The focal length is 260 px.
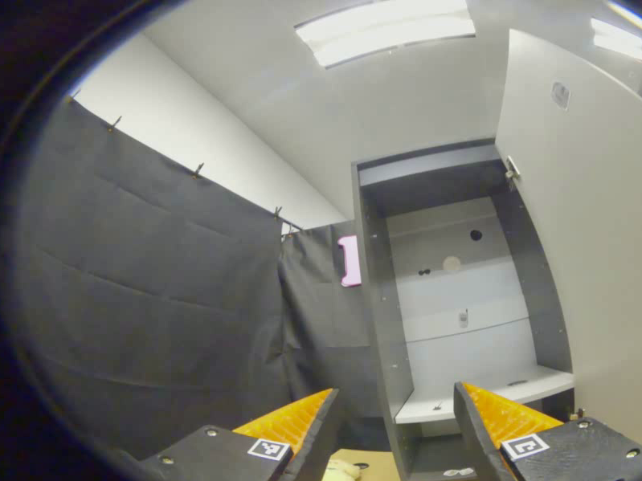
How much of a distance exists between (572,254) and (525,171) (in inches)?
8.89

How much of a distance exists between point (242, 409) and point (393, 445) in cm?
83.8

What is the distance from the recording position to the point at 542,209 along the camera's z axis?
0.34 m

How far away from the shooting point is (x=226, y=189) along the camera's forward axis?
5.096 ft

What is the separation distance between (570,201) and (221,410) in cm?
134.2

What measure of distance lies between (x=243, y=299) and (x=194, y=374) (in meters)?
0.52

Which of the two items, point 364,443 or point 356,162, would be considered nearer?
point 356,162

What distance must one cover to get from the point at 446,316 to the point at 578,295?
0.45m

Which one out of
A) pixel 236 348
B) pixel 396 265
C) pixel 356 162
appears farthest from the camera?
pixel 236 348

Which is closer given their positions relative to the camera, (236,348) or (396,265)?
(396,265)

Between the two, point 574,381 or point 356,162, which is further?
point 356,162

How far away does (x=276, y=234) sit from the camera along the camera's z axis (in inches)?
70.98

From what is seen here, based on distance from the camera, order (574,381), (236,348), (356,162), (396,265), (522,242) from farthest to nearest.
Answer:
(236,348), (396,265), (356,162), (522,242), (574,381)

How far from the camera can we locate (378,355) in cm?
43.5

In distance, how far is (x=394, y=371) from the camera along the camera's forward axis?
1.575 ft

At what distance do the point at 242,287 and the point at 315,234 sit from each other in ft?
2.15

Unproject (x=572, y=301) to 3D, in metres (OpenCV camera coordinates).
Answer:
(0.408, 0.114, 0.260)

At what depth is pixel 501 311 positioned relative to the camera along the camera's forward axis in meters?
0.58

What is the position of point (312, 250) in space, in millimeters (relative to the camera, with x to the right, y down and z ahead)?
(-52, 74, 1621)

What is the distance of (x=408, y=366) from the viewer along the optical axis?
63.3cm

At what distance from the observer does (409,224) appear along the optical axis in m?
0.86

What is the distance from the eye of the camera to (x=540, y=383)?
12.07 inches

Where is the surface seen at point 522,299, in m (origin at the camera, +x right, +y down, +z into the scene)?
(0.579, 0.196, 0.562)
